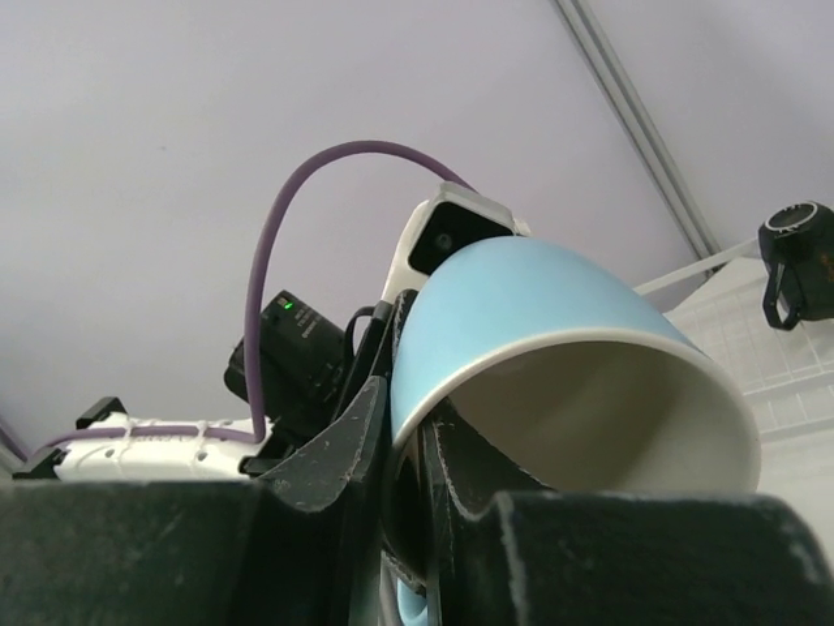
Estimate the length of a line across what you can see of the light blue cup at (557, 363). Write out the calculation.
Physical size: about 7.4 cm
Endpoints: (395, 362), (716, 365)
Size in the image = sqrt((716 - 395)^2 + (365 - 362)^2) = 321 px
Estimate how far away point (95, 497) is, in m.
0.034
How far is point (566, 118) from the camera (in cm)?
76.9
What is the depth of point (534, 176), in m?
0.778
